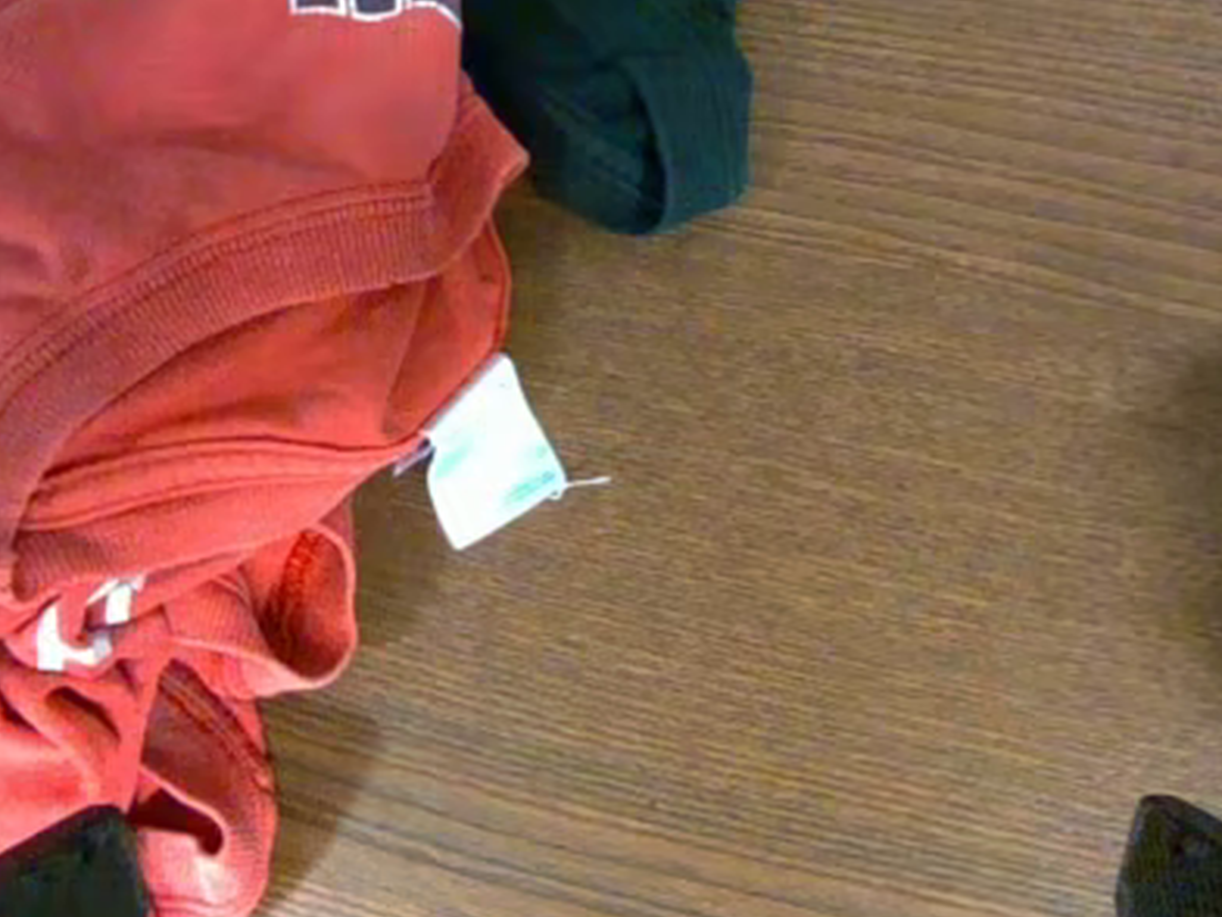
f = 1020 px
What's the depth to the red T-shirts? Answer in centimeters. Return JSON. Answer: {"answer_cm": 19.1}
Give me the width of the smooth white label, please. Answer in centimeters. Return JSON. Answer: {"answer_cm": 3.0}
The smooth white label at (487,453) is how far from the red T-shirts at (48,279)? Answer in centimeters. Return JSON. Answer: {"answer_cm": 9.8}
